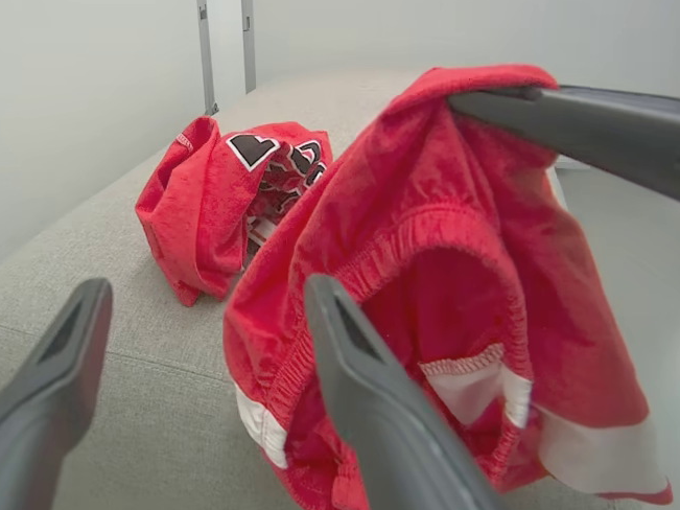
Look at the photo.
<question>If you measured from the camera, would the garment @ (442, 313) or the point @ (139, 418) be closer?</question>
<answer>the garment</answer>
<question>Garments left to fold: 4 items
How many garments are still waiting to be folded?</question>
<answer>4 items</answer>
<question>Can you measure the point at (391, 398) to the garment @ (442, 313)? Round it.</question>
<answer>0.13 m</answer>
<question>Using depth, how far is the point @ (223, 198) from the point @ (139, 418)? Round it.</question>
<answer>0.17 m</answer>
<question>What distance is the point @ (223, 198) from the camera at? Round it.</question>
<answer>0.36 m</answer>
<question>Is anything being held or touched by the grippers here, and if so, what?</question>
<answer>A red and white garment</answer>
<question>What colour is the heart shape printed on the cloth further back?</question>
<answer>The heart is black with a white outline.</answer>
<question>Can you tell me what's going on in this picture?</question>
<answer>Two crumpled pieces of clothing are on a grey fabric-like surface, with dark gripper fingers in the foreground and one of the pieces held up close to the camera.</answer>
